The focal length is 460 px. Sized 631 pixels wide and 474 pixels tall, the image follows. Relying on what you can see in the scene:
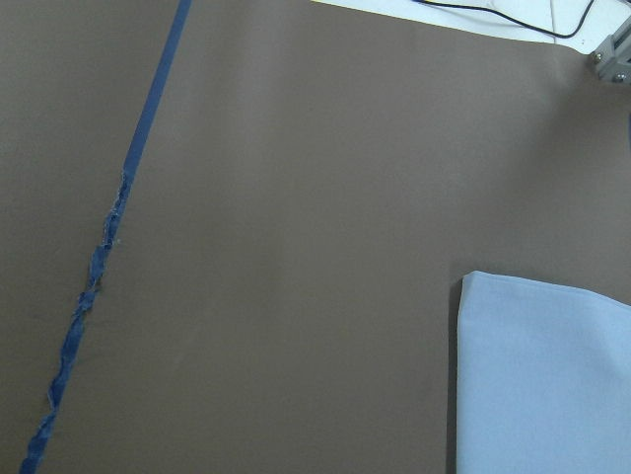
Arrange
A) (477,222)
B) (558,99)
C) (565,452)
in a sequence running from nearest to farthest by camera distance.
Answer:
1. (565,452)
2. (477,222)
3. (558,99)

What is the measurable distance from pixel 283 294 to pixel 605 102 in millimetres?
333

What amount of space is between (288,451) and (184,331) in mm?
97

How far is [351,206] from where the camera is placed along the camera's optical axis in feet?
1.107

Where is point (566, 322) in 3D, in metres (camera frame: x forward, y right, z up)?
(0.323, 0.177, -0.058)

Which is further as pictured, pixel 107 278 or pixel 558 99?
pixel 558 99

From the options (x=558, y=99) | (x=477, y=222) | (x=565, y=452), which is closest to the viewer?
(x=565, y=452)

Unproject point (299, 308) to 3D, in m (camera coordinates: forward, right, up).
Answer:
(0.305, -0.011, -0.046)

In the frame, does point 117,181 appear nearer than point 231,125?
Yes

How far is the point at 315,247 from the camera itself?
12.70 inches

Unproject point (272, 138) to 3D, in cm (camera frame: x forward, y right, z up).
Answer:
(35.0, -3.3, 7.7)

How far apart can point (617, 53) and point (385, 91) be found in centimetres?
20.0

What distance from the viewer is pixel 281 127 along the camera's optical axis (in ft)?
1.162

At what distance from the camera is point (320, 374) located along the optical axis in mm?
291

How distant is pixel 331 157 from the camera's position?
35.0 cm

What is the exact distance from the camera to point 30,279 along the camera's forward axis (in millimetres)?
291

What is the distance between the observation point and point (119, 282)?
0.297m

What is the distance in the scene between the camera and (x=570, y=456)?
0.952 ft

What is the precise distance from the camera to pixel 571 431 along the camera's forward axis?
0.296 meters

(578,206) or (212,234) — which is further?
(578,206)

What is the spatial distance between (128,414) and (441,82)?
1.122 feet

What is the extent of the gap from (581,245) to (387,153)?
16.2cm
